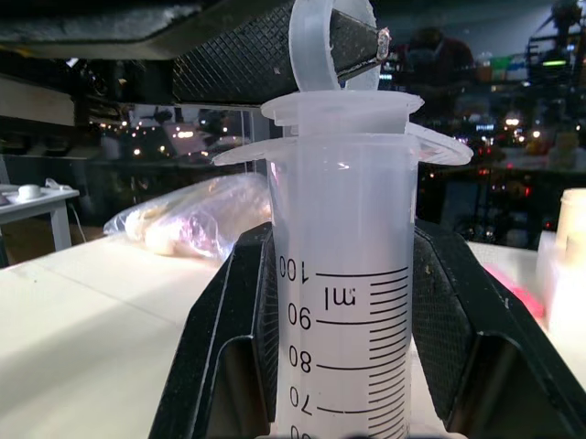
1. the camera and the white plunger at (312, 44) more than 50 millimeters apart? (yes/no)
yes
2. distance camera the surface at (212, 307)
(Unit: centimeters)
6.6 centimeters
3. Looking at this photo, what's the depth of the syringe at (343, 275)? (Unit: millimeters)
75 millimeters
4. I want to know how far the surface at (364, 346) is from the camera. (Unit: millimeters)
77 millimeters
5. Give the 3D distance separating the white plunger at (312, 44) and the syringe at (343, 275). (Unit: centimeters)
4.8 centimeters
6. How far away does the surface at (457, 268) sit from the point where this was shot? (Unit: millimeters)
70 millimeters
